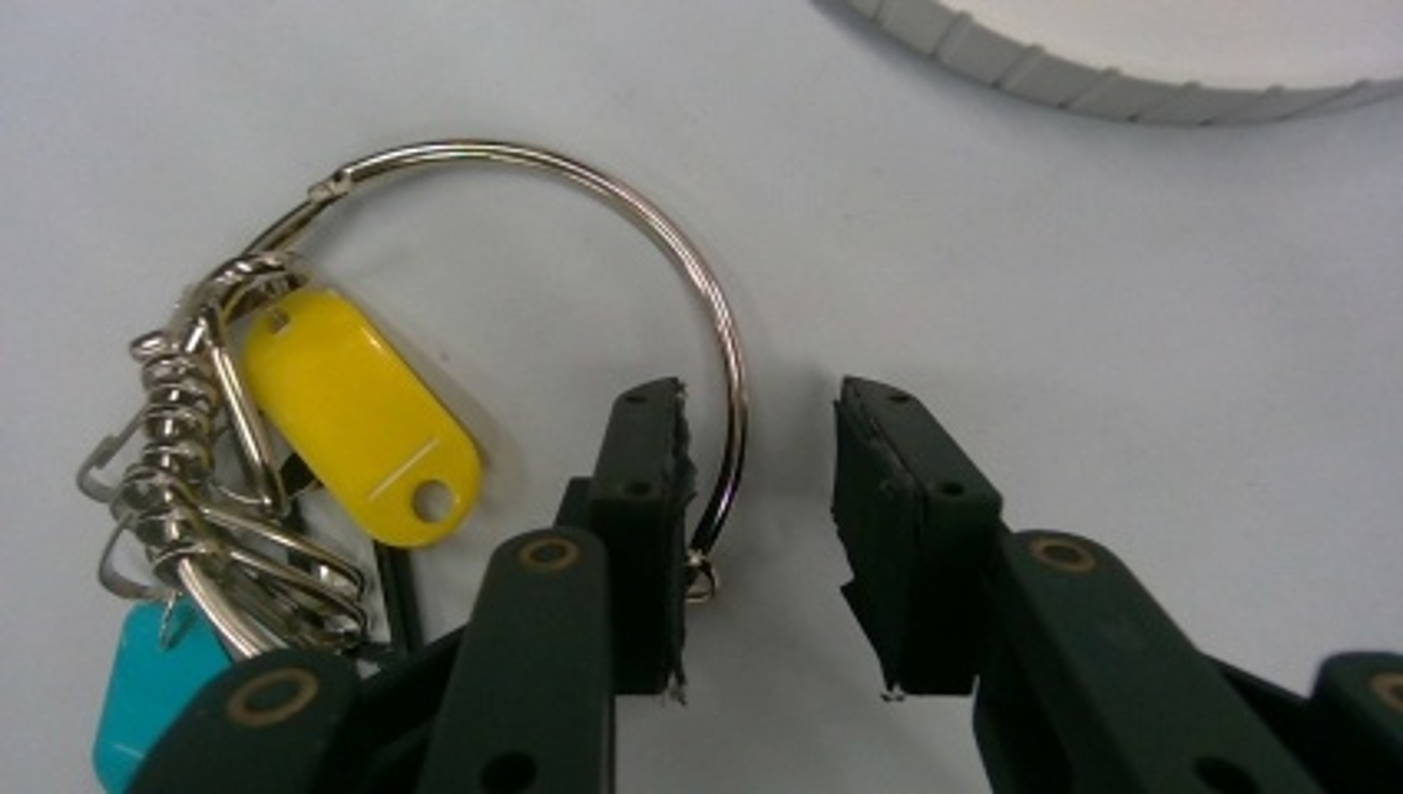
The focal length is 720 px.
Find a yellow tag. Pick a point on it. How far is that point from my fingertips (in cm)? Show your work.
Where the fingertips would meet: pixel (757, 438), depth ≈ 11.2 cm
Yellow tag: pixel (355, 411), depth ≈ 11.5 cm
Ahead = object depth − fingertip depth = 11.5 − 11.2 = 0.3 cm
Right of the fingertips ≈ -6.4 cm
Down from the fingertips ≈ -0.4 cm
Straight-line distance = √(ahead² + right² + down²) = √(0.3² + (-6.4)² + (-0.4)²) = 6.4 cm
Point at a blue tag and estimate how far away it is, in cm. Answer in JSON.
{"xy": [147, 679], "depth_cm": 12.8}
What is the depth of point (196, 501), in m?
0.107
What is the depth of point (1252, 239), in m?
0.107
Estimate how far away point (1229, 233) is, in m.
0.108
